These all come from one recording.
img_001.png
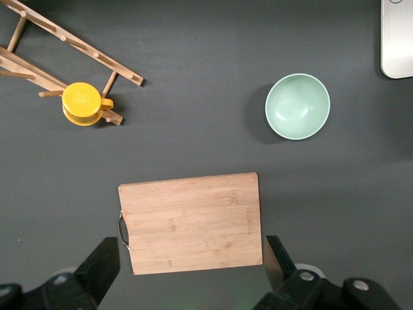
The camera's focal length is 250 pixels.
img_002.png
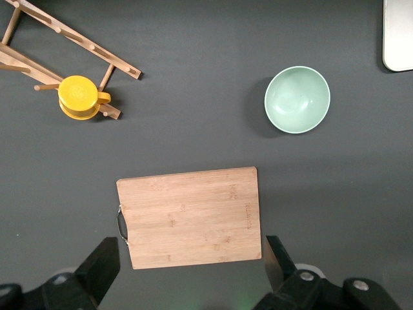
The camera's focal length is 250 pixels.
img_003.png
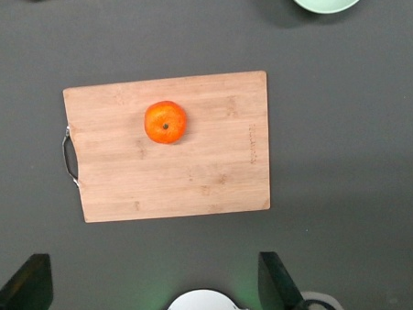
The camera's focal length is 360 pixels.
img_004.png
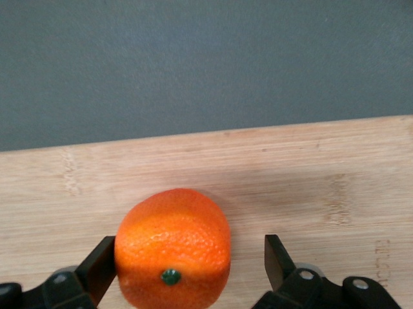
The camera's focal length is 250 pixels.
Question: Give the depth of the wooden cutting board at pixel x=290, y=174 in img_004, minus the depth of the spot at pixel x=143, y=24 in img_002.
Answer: -361 millimeters.

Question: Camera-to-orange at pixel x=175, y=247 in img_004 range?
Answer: 119 millimeters.

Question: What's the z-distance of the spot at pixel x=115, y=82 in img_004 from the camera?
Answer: 177 millimeters.

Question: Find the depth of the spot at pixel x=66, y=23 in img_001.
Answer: 537 millimeters.

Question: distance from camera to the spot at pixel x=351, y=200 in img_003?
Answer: 656 millimeters.

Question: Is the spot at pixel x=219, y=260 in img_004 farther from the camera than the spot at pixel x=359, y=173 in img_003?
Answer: No.

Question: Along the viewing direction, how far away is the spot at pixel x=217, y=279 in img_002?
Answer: 657 millimeters.

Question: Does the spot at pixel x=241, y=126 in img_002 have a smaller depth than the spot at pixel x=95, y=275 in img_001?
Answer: No.

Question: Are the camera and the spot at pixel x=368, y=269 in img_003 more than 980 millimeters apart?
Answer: No.

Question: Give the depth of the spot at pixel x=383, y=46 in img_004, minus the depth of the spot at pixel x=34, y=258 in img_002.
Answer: -475 millimeters.

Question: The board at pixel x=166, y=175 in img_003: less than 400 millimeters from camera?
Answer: No.

